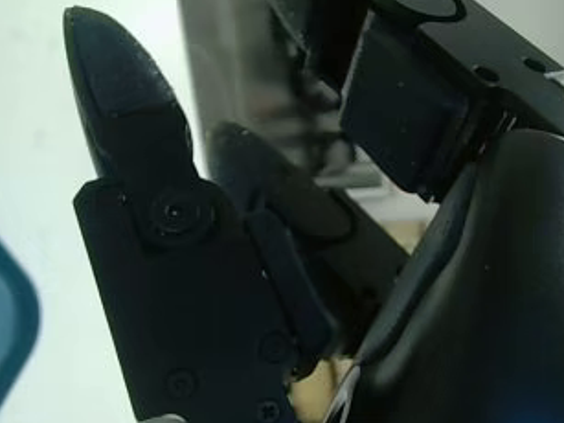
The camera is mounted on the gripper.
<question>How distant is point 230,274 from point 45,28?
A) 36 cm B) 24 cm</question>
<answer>A) 36 cm</answer>
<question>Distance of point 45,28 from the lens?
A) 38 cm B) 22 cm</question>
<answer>A) 38 cm</answer>
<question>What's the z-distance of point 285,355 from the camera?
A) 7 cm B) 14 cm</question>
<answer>A) 7 cm</answer>
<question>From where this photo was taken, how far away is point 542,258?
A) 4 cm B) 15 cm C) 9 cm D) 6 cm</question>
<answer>D) 6 cm</answer>
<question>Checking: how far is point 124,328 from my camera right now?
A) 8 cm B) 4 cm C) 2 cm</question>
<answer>A) 8 cm</answer>
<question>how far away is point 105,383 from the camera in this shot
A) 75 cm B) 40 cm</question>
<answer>B) 40 cm</answer>
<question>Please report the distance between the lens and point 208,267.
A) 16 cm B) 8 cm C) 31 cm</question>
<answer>B) 8 cm</answer>
